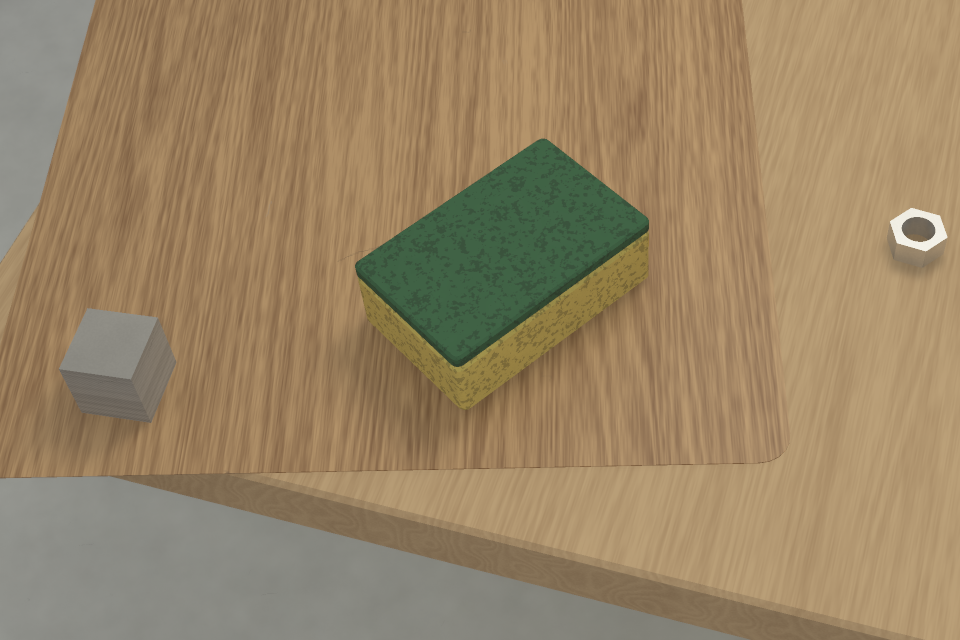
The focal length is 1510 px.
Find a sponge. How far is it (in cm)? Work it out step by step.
Location: (504, 271)
Edges: (396, 347), (611, 189)
Apparent size = sqrt((611 - 396)**2 + (347 - 189)**2) = 267 px
Physical size ~ 10.1 cm
Distance from the camera = focal length * physical size / apparent size = 1510 * 10.1 / 267 = 57.1 cm
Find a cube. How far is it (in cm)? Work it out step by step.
Location: (118, 365)
Edges: (65, 357), (171, 372)
Apparent size = sqrt((171 - 65)**2 + (372 - 357)**2) = 107 px
Physical size ~ 4.1 cm
Distance from the camera = focal length * physical size / apparent size = 1510 * 4.1 / 107 = 57.9 cm
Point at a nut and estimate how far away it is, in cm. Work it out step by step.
Location: (921, 227)
Edges: (888, 229), (945, 245)
Apparent size = sqrt((945 - 888)**2 + (245 - 229)**2) = 59 px
Physical size ~ 2.2 cm
Distance from the camera = focal length * physical size / apparent size = 1510 * 2.2 / 59 = 56.3 cm
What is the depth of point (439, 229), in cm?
56.7
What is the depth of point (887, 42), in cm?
65.6
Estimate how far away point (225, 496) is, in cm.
56.8
